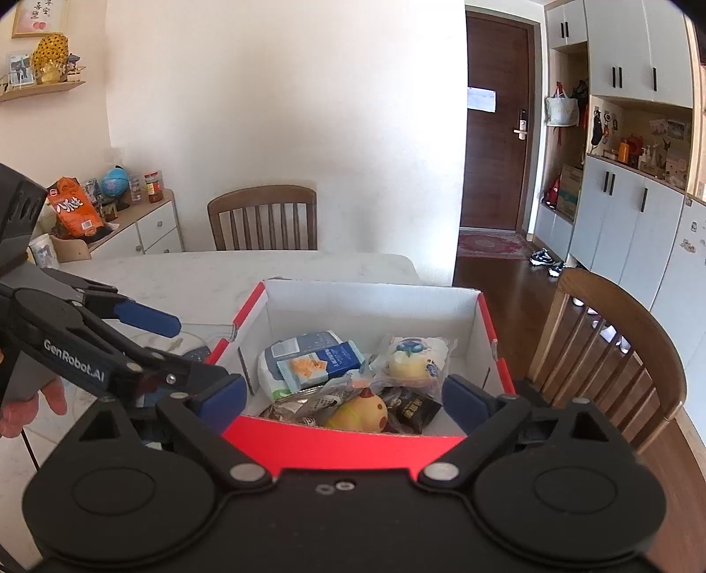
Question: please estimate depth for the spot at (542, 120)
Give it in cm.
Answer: Approx. 218.0 centimeters

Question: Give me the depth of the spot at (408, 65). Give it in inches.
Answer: Approx. 39.7 inches

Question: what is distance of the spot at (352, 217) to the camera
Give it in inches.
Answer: Approx. 54.1 inches

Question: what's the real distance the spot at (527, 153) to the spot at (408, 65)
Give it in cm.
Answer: Approx. 216.4 centimeters

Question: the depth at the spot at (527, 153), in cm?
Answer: Approx. 252.6 centimeters

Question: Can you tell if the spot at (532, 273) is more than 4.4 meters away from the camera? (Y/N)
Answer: N

